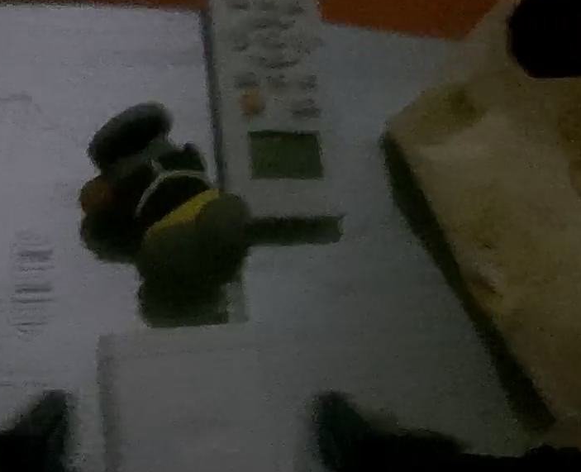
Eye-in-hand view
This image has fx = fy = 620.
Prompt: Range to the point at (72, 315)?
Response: 194 mm

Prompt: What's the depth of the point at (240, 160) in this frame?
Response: 220 mm

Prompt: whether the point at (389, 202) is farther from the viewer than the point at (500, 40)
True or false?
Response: True

